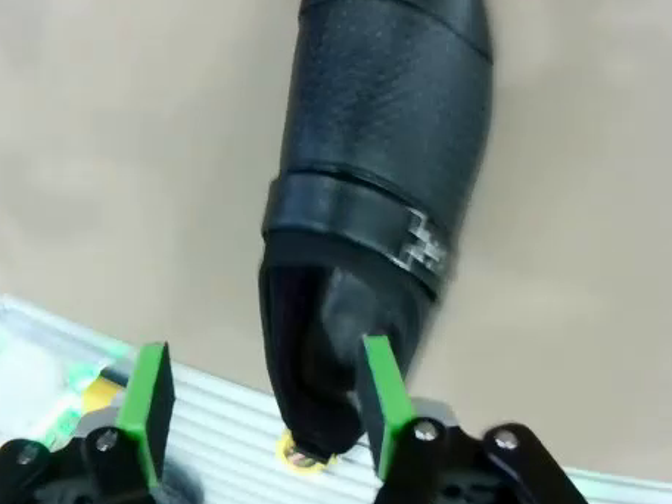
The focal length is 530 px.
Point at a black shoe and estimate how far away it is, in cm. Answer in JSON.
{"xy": [391, 83], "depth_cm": 20.3}
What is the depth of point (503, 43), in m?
0.224
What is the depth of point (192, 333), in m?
0.369
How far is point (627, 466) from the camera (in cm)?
27.0
